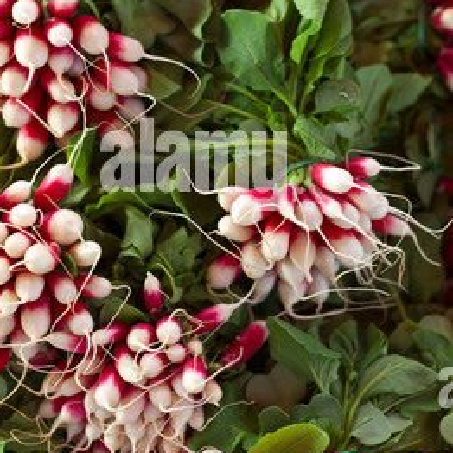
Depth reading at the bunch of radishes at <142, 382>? In camera coordinates, the bunch of radishes at <142, 382> has a depth of 87 cm.
